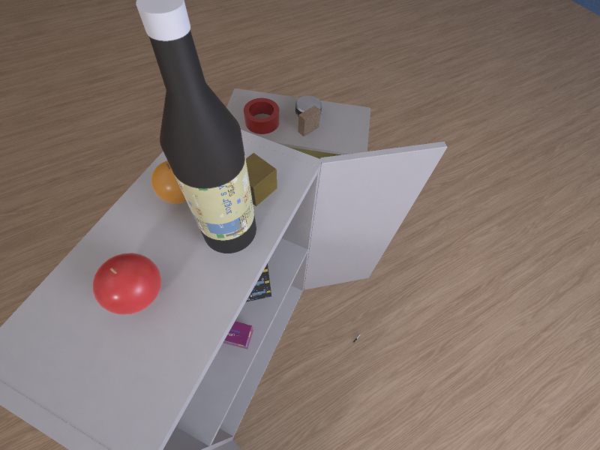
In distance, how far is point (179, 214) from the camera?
480mm

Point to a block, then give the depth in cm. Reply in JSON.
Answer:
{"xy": [260, 178], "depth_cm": 45.9}

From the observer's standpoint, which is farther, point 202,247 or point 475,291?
point 475,291

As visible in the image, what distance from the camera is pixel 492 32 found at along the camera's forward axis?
1938mm

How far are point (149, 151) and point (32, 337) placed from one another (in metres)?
1.126

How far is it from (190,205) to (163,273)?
127mm

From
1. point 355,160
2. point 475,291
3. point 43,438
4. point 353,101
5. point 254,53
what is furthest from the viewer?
point 254,53

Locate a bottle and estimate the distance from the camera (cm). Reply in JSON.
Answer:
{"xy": [199, 133], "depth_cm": 27.4}

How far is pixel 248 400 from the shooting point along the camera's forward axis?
2.963ft

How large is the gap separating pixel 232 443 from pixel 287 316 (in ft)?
1.177

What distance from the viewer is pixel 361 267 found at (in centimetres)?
101.1

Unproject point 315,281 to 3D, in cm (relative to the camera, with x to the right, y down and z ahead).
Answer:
(4.9, 18.1, 103.7)

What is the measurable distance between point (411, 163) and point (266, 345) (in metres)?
0.685

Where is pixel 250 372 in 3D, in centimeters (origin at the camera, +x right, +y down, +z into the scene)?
(-14.3, 42.8, 94.0)

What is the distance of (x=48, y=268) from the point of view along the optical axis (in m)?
1.094

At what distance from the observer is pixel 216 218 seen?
37.0 centimetres

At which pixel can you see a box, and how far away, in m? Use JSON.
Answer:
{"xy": [309, 121], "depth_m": 0.971}

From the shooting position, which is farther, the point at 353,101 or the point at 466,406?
the point at 353,101

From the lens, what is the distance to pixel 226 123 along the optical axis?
288 mm

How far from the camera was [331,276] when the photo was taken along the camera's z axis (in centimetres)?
102.6
